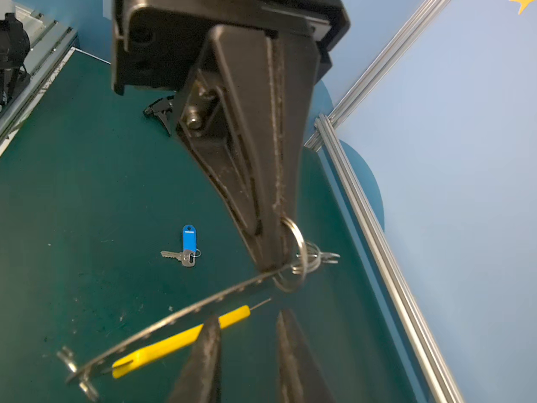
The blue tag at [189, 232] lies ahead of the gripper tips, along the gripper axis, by 31.5cm.
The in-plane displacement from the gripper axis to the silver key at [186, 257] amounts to 8.6cm to the left and 24.1cm down.
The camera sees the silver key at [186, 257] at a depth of 45.0cm.
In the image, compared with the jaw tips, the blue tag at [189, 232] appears higher.
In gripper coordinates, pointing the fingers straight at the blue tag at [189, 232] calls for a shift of 8.7cm to the left and 22.6cm down.
